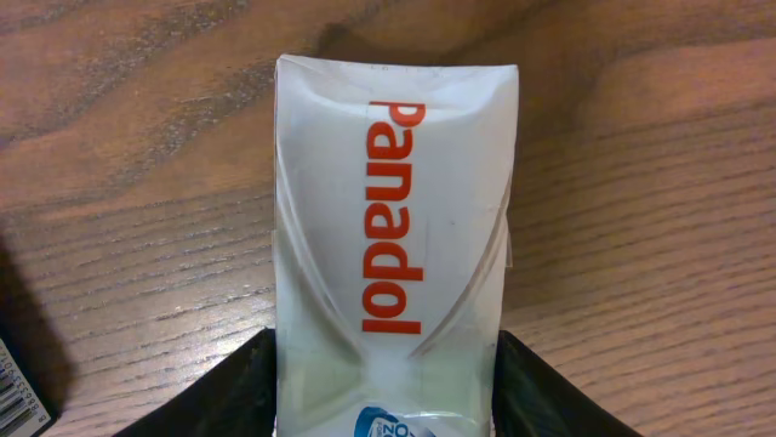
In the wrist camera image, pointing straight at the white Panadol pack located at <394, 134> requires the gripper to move up.
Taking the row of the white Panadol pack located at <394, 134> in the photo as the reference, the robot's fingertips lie below it.
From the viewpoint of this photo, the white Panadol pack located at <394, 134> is 3 inches away.
